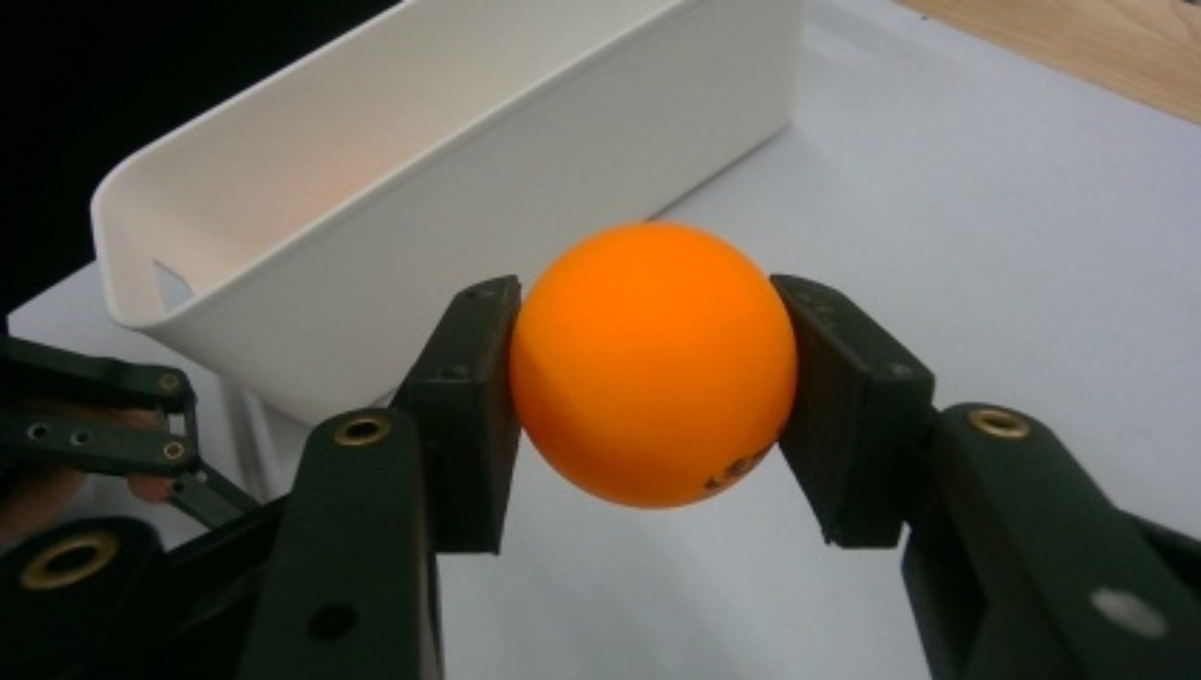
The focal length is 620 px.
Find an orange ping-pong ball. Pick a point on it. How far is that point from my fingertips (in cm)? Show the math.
Where the fingertips would meet: pixel (648, 375), depth ~ 11.2 cm
Orange ping-pong ball: pixel (652, 364), depth ~ 8.1 cm
Forward = object depth - fingertip depth = 8.1 - 11.2 = -3.1 cm
Right of the fingertips ~ -0.2 cm
Down from the fingertips ~ -0.3 cm
Straight-line distance = sqrt(forward**2 + right**2 + down**2) = sqrt((-3.1)**2 + (-0.2)**2 + (-0.3)**2) = 3.1 cm
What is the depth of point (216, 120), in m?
0.240
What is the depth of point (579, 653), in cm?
19.5
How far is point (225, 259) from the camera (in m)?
0.270
